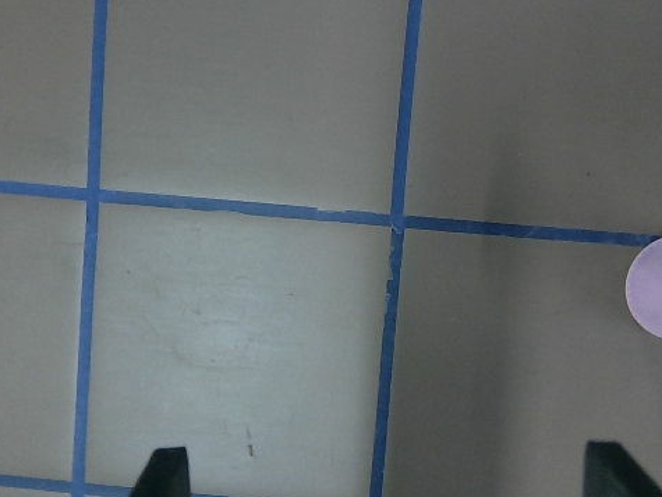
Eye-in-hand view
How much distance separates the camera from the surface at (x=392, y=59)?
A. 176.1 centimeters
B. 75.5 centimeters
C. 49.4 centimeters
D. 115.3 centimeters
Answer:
C
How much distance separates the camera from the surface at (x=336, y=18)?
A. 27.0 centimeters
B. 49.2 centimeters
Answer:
B
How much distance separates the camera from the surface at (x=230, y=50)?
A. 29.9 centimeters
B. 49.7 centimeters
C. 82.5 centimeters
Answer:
B
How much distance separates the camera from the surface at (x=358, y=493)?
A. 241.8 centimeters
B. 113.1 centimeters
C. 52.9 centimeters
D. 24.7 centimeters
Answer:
C
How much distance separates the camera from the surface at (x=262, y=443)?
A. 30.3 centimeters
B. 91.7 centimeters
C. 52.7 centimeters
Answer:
C
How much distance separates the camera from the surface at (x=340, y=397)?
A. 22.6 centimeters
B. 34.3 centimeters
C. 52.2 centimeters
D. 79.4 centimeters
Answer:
C
